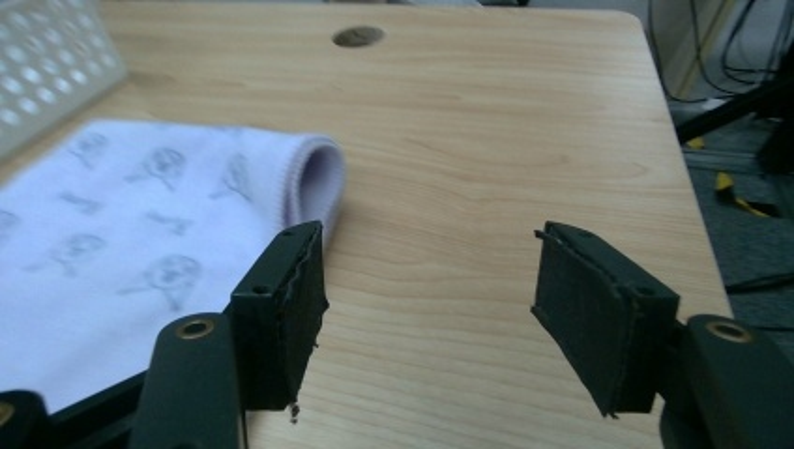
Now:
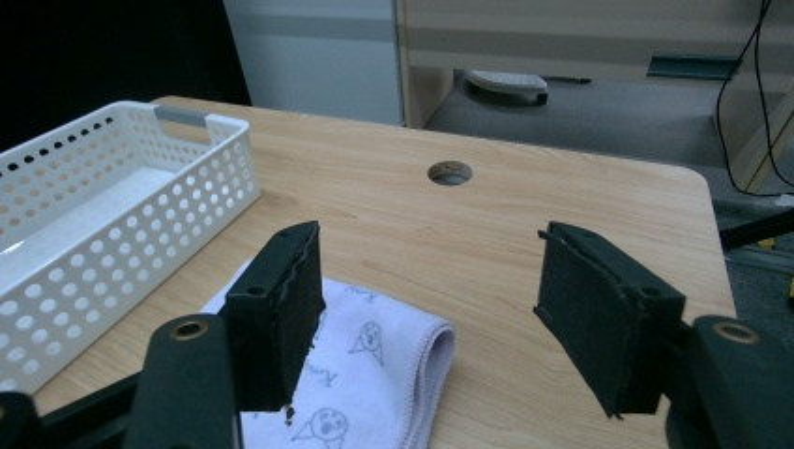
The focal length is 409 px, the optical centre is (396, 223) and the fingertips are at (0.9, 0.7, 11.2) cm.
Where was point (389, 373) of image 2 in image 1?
[256, 206]
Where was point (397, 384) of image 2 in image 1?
[264, 215]
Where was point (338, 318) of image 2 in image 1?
[198, 163]
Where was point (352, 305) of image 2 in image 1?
[216, 144]
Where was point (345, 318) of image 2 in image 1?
[208, 160]
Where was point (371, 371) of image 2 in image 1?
[237, 210]
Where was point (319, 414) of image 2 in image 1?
[159, 261]
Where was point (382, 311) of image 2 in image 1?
[249, 140]
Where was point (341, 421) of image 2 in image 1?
[192, 267]
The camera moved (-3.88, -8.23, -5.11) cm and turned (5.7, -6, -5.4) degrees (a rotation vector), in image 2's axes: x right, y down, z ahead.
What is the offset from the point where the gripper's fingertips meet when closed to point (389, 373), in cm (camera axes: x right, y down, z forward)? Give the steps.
In image 1: (256, 206)
Lens distortion: small
Without the rotation = (256, 206) rotated by (-5.7, 6, 5.4) degrees = (303, 236)
Disparity in y = 236 - 373 = -137 px
Pixels from centre = 236 - 223 = 13 px
Depth = (focal length · move down - pixels from centre · move ahead) / disparity = (409 · (-8.23) - 13 · (-5.11)) / (-137) = (-3366.07 - (-66.43)) / (-137) = -3299.64 / (-137) = 24.1 cm
Right of the camera = (x - centre x) · depth / focal length = (389 - 396) · 24.1 / 409 = -0.4 cm
Down from the camera = (y - centre y) · depth / focal length = (373 - 223) · 24.1 / 409 = 8.8 cm
Offset = (right, down, depth) - fingertips = (-0.4, 8.8, 24.1) - (0.9, 0.7, 11.2) = (-1.3, 8.1, 12.9) cm
Is that point where the fingertips would close? no
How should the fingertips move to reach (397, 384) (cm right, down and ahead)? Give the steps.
In image 1: (264, 215)
Lens distortion: small
Without the rotation = (264, 215) rotated by (-5.7, 6, 5.4) degrees = (309, 245)
Disparity in y = 245 - 384 = -139 px
Pixels from centre = 245 - 223 = 22 px
Depth = (focal length · move down - pixels from centre · move ahead) / disparity = (409 · (-8.23) - 22 · (-5.11)) / (-139) = (-3366.07 - (-112.42)) / (-139) = -3253.65 / (-139) = 23.4 cm
Right of the camera = (x - centre x) · depth / focal length = (397 - 396) · 23.4 / 409 = 0.1 cm
Down from the camera = (y - centre y) · depth / focal length = (384 - 223) · 23.4 / 409 = 9.2 cm
Offset = (right, down, depth) - fingertips = (0.1, 9.2, 23.4) - (0.9, 0.7, 11.2) = (-0.8, 8.5, 12.2) cm
Is that point where the fingertips would close? no
